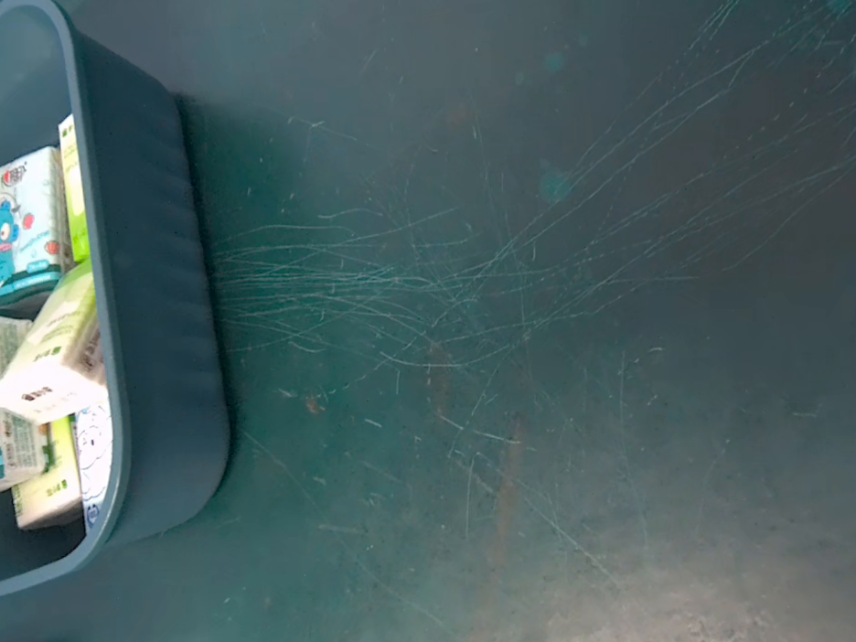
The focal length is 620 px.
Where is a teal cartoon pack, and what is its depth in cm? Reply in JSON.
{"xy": [25, 187], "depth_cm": 33.7}
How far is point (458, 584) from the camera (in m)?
0.24
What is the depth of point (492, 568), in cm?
23.9
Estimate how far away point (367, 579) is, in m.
0.26
